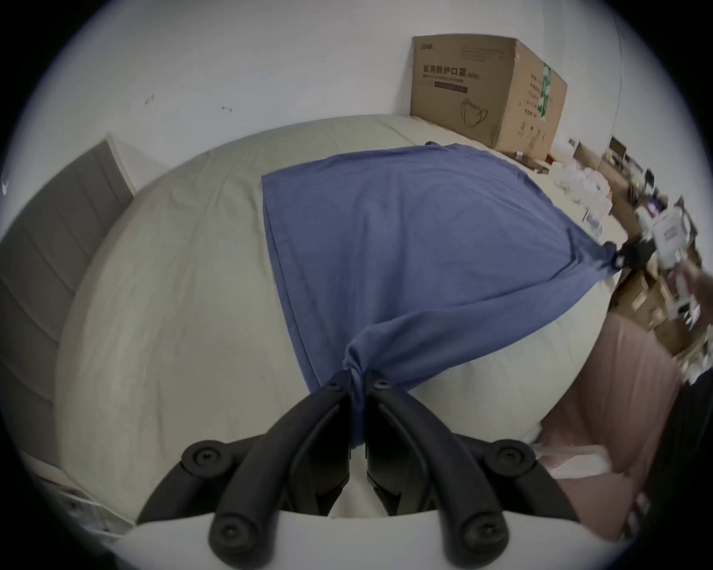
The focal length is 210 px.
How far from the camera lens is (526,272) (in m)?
0.217

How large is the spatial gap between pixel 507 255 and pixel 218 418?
36.7cm

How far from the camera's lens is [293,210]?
0.291 metres

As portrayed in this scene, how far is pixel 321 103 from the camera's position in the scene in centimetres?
74.0

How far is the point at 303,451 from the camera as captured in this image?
5.1 cm

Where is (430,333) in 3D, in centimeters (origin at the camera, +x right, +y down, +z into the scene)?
(5.8, 3.7, 15.6)

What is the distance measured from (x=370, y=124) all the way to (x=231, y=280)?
0.790 meters

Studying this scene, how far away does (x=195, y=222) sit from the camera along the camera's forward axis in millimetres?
296

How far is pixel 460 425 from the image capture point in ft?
0.429

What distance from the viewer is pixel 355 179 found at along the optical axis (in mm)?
341

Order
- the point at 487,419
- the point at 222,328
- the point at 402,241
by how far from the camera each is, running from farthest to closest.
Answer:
the point at 402,241, the point at 222,328, the point at 487,419

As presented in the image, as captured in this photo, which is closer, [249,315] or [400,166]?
[249,315]

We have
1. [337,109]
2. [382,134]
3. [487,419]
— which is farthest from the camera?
[337,109]

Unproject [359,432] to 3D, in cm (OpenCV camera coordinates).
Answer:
(0.1, 7.2, 8.8)

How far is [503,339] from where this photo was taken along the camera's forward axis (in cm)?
16.6

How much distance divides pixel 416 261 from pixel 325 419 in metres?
0.191

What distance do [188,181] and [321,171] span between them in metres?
0.449

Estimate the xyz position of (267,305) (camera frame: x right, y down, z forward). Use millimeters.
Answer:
(-88, 19, 197)

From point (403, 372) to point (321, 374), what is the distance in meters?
0.064

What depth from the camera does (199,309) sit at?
0.192 meters

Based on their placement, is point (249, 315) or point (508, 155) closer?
point (249, 315)

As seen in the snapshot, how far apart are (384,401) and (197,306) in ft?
0.743

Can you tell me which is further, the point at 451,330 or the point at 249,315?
the point at 249,315
